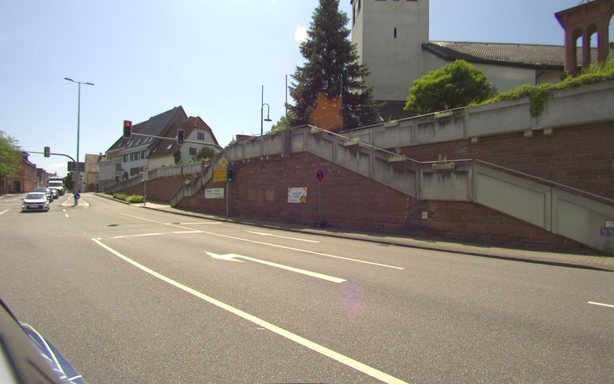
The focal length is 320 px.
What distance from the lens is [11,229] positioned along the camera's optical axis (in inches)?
598

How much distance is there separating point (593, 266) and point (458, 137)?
7.82 meters

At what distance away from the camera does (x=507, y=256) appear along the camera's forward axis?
8685 mm

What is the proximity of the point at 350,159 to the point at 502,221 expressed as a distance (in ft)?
22.4

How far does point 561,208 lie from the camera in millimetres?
9200

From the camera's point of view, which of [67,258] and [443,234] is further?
[443,234]

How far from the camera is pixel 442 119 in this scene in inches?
579

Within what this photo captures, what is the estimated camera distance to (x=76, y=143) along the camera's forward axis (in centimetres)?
3179

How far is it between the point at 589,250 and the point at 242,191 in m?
18.6

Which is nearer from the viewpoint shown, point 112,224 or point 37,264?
point 37,264

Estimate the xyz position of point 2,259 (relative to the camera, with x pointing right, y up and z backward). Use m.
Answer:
(-7.54, -1.66, -8.03)

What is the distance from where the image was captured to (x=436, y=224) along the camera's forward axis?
1212cm

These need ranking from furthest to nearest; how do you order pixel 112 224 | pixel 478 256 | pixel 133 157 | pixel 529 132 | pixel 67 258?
1. pixel 133 157
2. pixel 112 224
3. pixel 529 132
4. pixel 478 256
5. pixel 67 258

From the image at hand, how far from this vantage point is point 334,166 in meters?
16.2

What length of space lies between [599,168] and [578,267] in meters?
5.43

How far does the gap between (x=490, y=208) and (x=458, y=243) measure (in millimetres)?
1570

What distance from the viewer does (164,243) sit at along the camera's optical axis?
1039 cm

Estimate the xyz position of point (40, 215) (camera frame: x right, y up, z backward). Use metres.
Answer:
(-19.14, -1.77, -23.30)

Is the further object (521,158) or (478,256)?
(521,158)

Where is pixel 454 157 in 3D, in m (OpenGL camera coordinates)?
(6.85, 1.46, -14.39)

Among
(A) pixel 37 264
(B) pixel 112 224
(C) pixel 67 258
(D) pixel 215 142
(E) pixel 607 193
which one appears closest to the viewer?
(A) pixel 37 264

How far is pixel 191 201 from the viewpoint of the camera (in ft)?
97.3

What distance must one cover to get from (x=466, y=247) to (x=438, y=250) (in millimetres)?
1274
